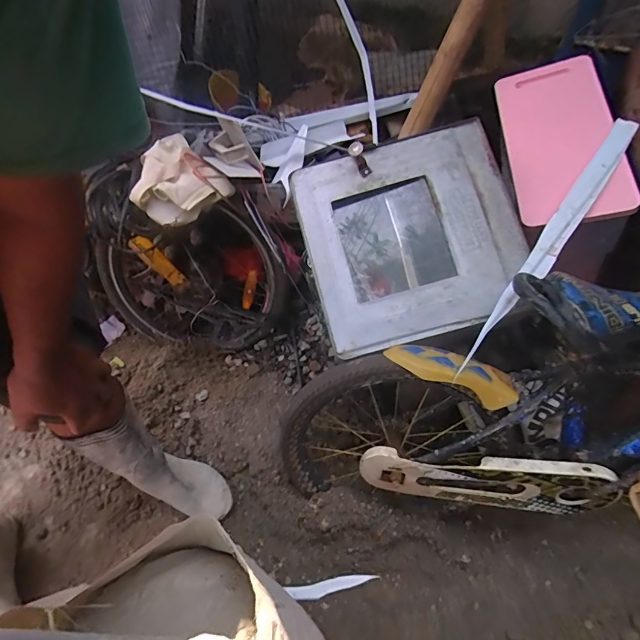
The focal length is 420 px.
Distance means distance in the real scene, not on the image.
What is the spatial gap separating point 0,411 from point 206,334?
51.9 centimetres

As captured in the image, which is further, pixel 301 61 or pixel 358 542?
pixel 301 61

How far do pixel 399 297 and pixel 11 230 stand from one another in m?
0.55

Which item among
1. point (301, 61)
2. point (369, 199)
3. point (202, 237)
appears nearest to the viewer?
point (369, 199)

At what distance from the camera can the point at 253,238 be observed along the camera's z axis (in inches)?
38.08

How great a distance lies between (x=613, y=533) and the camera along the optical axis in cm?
90.8

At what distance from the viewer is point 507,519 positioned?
2.973 feet

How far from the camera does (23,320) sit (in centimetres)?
44.1

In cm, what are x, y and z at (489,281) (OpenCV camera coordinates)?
(28.8, -6.6, 70.9)

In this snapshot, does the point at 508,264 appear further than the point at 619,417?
No

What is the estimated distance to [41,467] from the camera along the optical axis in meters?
0.96

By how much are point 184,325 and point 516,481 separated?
2.828ft

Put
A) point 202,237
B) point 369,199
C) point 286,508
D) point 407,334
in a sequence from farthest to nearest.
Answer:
point 202,237 > point 286,508 > point 369,199 > point 407,334

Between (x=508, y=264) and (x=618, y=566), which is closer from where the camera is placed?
(x=508, y=264)

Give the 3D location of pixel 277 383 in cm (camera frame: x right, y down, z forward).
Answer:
(-10.2, 15.2, 100.1)

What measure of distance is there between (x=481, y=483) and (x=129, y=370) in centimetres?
82.8

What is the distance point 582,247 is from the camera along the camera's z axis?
882 millimetres

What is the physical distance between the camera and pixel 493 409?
677 millimetres

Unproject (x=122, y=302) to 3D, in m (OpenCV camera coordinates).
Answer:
(-0.507, -0.046, 1.074)

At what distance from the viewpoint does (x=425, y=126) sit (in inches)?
36.67

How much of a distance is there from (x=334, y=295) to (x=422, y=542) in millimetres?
547

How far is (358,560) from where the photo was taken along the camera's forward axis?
0.84m

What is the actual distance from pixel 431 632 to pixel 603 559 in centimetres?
39.4
